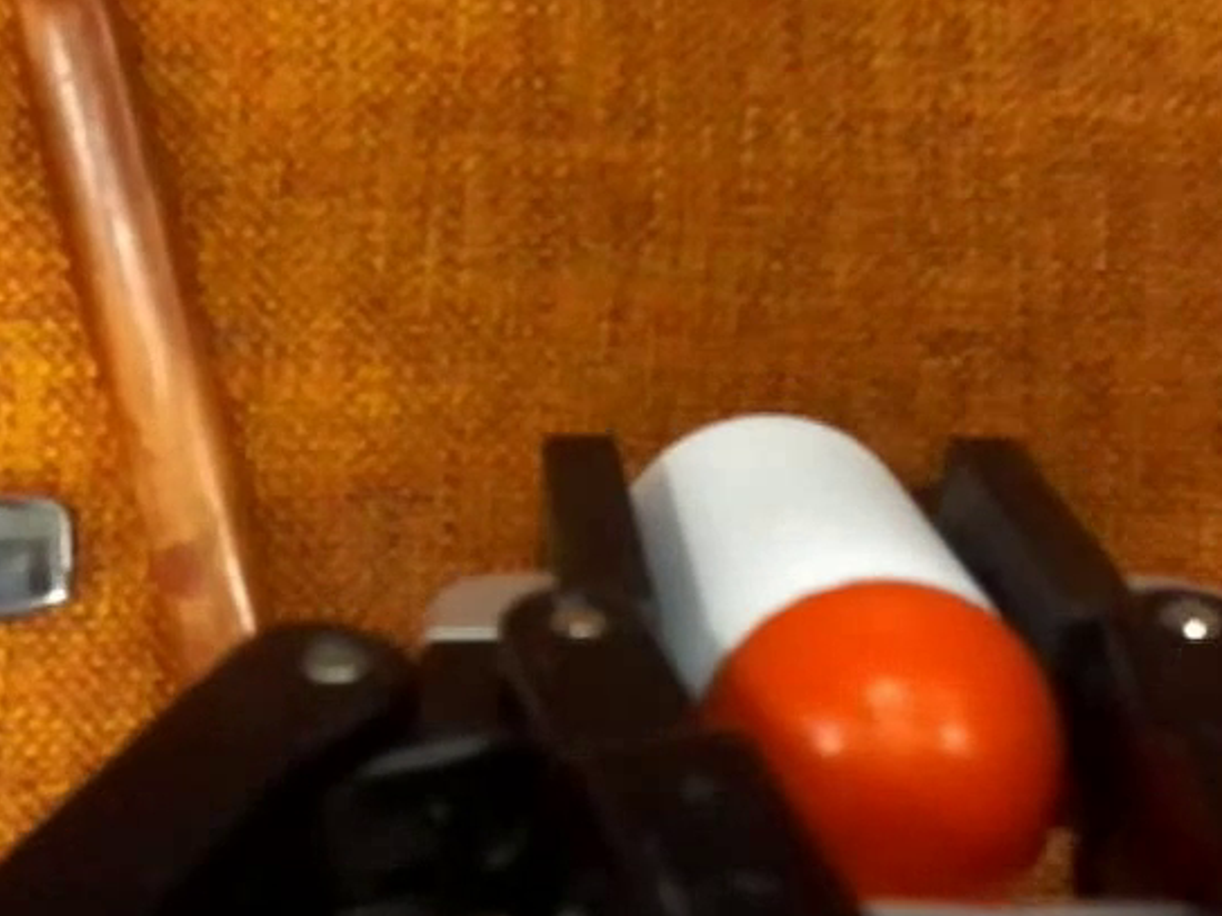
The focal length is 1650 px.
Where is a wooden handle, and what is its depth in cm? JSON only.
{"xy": [73, 46], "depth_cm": 17.8}
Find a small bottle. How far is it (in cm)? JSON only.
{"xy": [842, 649], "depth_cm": 12.7}
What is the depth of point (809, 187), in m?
0.193
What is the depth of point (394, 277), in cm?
18.5
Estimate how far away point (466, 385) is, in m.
0.184
